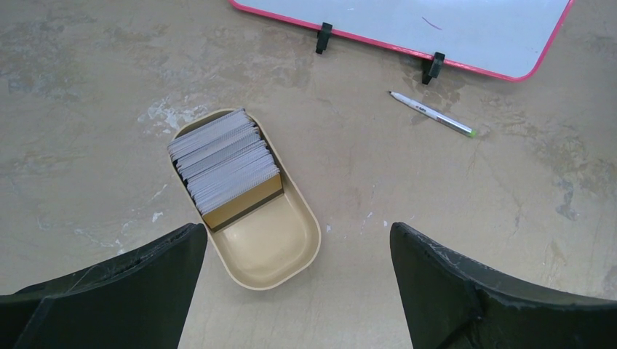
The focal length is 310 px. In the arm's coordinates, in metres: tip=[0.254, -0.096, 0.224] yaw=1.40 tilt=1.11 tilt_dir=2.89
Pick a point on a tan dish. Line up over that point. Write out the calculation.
Tan dish: pixel (266, 243)
Going straight down, the gripper lands at: (274, 249)
Offset right in the image ≈ -0.010 m
Offset up in the image ≈ 0.006 m
Image right, in the arm's axes = (cos(yaw), sin(yaw)) = (cos(1.40), sin(1.40)) = (0.170, 0.985)
Image up, in the arm's axes = (-sin(yaw), cos(yaw)) = (-0.985, 0.170)
Move = offset right * image right + offset up * image up = -0.010 * (0.170, 0.985) + 0.006 * (-0.985, 0.170) = (-0.008, -0.009) m
Target = tip + move = (0.254, -0.096) + (-0.008, -0.009) = (0.246, -0.105) m
Distance to move = sqrt((-0.008)^2 + (-0.009)^2) = 0.012 m
Lined up before the move (within 0.02 m)? 0.012 < 0.02, so yes
